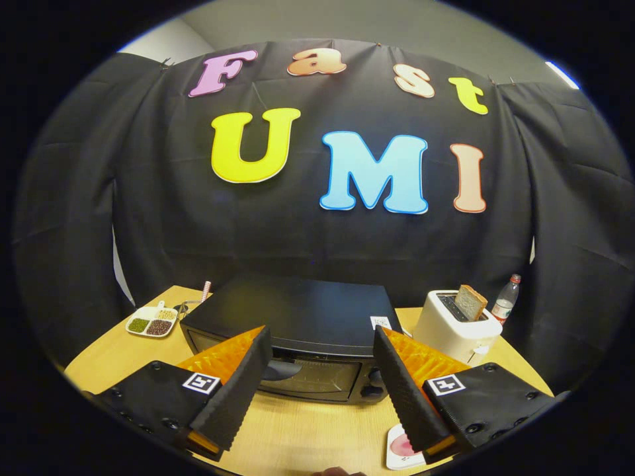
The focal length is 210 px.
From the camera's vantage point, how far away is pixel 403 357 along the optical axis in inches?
3.60

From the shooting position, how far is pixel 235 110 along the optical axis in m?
0.60

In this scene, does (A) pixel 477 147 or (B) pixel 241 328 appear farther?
(A) pixel 477 147

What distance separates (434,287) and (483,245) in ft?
0.96

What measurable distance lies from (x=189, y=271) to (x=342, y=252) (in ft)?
1.93

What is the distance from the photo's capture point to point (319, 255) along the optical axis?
0.69m

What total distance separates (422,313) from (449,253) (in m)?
0.34

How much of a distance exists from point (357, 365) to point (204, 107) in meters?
1.01

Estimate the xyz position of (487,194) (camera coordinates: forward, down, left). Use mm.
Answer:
(629, -207, -671)

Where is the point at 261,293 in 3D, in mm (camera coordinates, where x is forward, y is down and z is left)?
(379, 120, 106)

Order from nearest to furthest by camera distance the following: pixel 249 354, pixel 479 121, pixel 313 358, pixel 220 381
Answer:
pixel 220 381 < pixel 249 354 < pixel 313 358 < pixel 479 121

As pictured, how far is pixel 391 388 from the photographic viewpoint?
8.2 centimetres

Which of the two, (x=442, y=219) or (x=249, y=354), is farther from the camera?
(x=442, y=219)

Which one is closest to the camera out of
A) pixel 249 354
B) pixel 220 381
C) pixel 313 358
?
pixel 220 381

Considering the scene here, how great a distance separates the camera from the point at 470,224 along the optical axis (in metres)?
0.65

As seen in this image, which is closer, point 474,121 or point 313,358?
point 313,358

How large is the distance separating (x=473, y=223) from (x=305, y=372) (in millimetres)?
794

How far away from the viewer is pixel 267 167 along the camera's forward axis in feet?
2.11

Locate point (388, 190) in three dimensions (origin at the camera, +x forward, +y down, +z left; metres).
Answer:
(0.646, -0.176, -0.227)

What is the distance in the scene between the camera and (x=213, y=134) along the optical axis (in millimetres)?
622

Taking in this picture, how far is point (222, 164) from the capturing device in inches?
25.28

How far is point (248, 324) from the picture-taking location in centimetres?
27.2

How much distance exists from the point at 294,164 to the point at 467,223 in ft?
2.19
